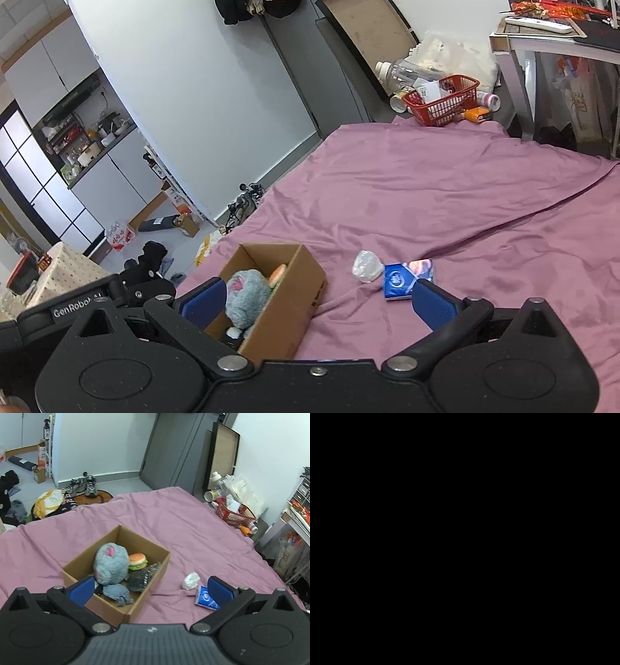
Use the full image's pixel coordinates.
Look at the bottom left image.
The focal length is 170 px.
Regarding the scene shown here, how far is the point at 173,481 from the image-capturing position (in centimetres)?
150.1

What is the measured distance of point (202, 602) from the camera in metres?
0.39

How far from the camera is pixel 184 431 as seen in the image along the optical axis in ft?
4.00

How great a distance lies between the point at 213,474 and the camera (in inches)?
33.37

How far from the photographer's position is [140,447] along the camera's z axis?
153.5cm

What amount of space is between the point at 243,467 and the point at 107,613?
1175 mm

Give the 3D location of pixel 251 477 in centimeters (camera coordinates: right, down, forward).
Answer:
(65.4, -40.9, 97.5)

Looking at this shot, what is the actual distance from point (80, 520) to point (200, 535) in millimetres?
415

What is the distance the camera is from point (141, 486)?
5.584 ft

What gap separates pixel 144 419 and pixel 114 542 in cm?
141.3

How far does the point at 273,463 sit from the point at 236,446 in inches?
11.23

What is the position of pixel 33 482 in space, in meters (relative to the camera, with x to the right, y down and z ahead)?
(-1.123, -0.516, 1.231)

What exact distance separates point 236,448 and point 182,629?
124.3 centimetres

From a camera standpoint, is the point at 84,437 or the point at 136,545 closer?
the point at 136,545

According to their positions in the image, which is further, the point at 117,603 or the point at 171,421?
the point at 171,421

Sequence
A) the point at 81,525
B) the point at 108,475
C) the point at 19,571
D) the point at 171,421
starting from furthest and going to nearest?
1. the point at 108,475
2. the point at 171,421
3. the point at 81,525
4. the point at 19,571

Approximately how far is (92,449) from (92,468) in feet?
0.61

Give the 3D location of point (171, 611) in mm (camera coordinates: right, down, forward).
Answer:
(38, 169, 376)

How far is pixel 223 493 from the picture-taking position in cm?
88.3

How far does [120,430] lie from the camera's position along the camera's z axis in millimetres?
1261

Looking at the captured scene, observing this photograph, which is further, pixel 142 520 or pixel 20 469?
pixel 20 469

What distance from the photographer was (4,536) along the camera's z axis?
1.182 feet

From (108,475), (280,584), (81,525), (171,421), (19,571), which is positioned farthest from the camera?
(108,475)
